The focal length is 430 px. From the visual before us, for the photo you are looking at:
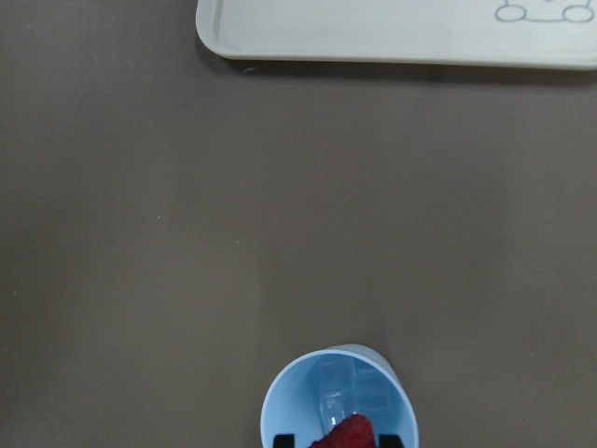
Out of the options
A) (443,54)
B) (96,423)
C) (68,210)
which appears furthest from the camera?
(68,210)

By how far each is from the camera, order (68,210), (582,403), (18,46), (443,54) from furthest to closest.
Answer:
(18,46), (68,210), (443,54), (582,403)

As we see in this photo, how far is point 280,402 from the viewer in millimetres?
242

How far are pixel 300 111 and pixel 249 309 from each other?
14.7 centimetres

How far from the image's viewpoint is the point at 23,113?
14.51 inches

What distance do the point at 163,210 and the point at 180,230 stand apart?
0.83 inches

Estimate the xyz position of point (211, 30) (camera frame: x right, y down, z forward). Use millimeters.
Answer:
(-68, -147, 330)

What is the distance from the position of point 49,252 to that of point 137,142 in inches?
4.51

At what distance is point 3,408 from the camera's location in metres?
0.341

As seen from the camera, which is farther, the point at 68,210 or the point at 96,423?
the point at 68,210

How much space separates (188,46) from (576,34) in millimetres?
272

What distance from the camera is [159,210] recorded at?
1.081 feet

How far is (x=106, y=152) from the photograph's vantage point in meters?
0.345

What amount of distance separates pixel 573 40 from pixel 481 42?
0.055 meters

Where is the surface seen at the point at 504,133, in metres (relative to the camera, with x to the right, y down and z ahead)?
(0.133, -0.058, 0.280)

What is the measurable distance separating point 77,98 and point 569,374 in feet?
1.340

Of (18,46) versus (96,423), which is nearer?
(96,423)

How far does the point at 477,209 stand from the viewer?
0.279m

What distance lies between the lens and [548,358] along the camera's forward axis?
26.0 cm

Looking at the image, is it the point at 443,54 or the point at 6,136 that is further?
the point at 6,136

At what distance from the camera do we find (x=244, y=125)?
321 mm

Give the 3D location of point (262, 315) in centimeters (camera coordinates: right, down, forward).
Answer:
(-2.6, 6.5, 30.2)

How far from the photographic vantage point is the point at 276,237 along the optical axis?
30.6 centimetres
